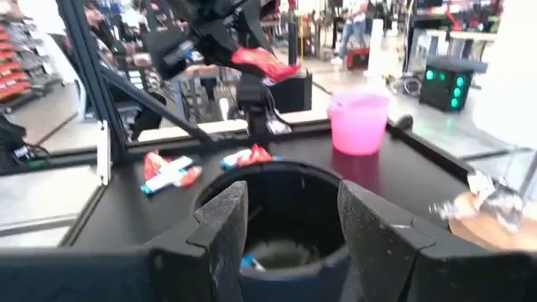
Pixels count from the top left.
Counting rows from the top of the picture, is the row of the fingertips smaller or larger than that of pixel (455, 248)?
smaller
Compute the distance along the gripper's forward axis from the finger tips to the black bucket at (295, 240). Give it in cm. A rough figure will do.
22 cm
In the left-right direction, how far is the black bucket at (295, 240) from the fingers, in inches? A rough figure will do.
1 in right
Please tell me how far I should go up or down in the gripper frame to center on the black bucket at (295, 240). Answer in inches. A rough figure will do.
8 in down
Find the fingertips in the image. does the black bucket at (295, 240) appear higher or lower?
lower
